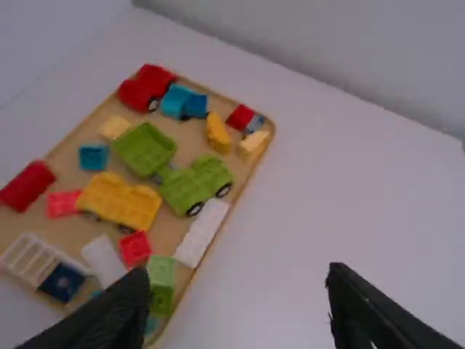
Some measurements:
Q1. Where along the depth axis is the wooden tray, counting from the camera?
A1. 13.1 inches, roughly.

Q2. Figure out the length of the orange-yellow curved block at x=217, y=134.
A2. close to 2.6 inches

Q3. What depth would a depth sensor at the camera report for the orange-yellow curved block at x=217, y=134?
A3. Approximately 16.4 inches.

